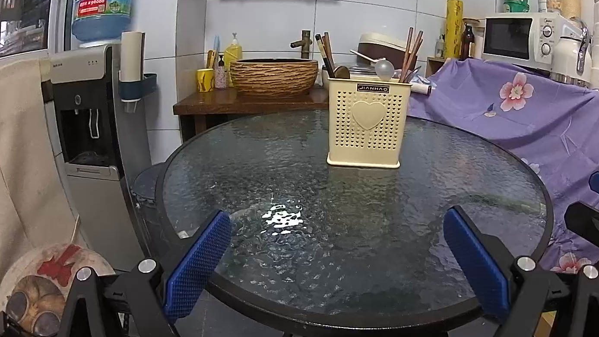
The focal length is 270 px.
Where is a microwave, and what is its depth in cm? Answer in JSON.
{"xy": [517, 38], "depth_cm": 92.7}
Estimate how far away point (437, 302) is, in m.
0.198
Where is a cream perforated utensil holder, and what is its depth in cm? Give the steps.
Pixel: (368, 110)
Edge pixels: (365, 166), (370, 78)
Size in the image = sqrt((370 - 365)^2 + (166 - 78)^2) = 88 px
Actual size ≈ 15.9 cm
Distance = focal length * actual size / size in the image = 270 * 15.9 / 88 = 48.8 cm
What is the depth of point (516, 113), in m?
0.810
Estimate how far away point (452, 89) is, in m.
1.145
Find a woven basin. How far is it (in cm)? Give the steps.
Pixel: (255, 77)
Edge pixels: (274, 58), (274, 96)
Size in the image = 96 - 58 = 38 px
Actual size ≈ 14.6 cm
Distance = focal length * actual size / size in the image = 270 * 14.6 / 38 = 103.7 cm
